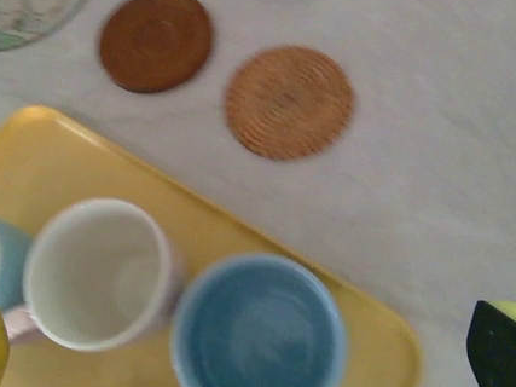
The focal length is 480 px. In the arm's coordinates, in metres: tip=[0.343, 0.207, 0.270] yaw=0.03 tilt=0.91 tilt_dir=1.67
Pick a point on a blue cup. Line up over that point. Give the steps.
Blue cup: pixel (258, 342)
Where the gripper would land: (273, 363)
Gap right in the picture: about -0.011 m
Gap up in the picture: about 0.012 m
Picture right, in the arm's axes = (cos(yaw), sin(yaw)) = (cos(0.03), sin(0.03)) = (1.000, 0.030)
Picture up, in the arm's axes = (-sin(yaw), cos(yaw)) = (-0.030, 1.000)
Move = gap right * picture right + gap up * picture up = -0.011 * (1.000, 0.030) + 0.012 * (-0.030, 1.000) = (-0.011, 0.012) m
Goal = tip + move = (0.343, 0.207) + (-0.011, 0.012) = (0.332, 0.219) m
Length of the move = sqrt((-0.011)^2 + 0.012^2) = 0.016 m
Lined up already (within 0.02 m)? 0.016 < 0.02, so yes
